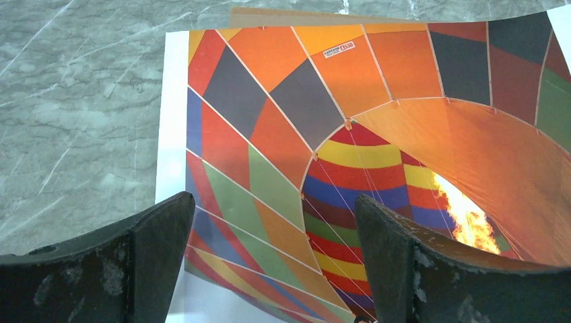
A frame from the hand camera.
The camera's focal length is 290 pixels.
Between the surface at (287,110) and the surface at (411,198), how far is it?
9.5 centimeters
So how far away from us is the surface at (18,89) in this picture?
19.5 centimeters
Along the optical axis, what's the offset from the surface at (409,243) to the surface at (411,198)?
9.0 centimeters
Depth check: is the surface at (467,43) in front of the surface at (308,181) from the camera's point of view? Reply YES or NO.
NO
